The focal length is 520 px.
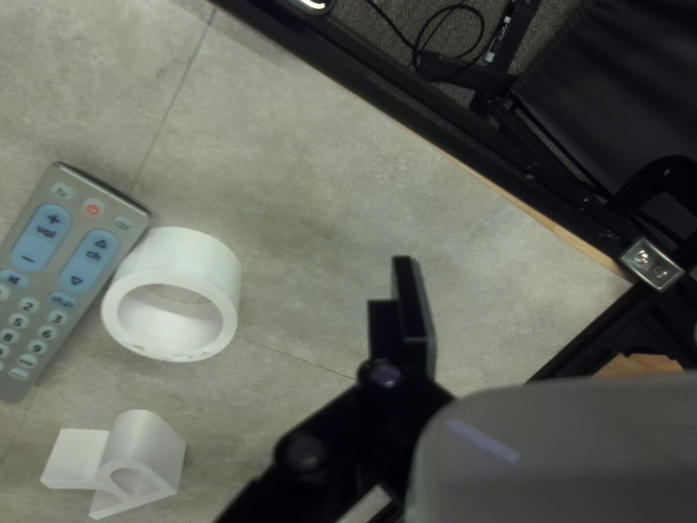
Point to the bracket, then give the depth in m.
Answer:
[150,459], 0.351 m

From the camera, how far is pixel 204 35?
23.2cm

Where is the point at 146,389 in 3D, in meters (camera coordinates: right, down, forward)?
(-0.134, 0.086, 0.355)

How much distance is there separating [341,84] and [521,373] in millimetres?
249

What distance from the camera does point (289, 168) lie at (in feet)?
0.890

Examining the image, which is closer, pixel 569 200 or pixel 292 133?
pixel 292 133

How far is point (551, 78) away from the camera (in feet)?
3.657

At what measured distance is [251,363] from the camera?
0.350 m

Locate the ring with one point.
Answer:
(169, 335)

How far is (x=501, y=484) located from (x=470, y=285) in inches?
10.44

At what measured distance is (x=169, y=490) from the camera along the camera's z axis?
1.189 feet

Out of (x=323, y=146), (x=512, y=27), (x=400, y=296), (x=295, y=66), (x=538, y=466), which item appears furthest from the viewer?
(x=512, y=27)

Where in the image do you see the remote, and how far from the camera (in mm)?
(39, 282), 271 mm

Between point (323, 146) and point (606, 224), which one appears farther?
point (606, 224)

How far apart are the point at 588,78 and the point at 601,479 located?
1098 millimetres

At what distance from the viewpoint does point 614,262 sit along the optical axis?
1.066 feet

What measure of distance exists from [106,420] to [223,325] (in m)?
0.159

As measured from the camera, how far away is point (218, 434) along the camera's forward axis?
1.275ft

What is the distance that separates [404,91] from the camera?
255mm

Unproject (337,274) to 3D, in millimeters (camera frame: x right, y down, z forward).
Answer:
(-6, 8, 313)
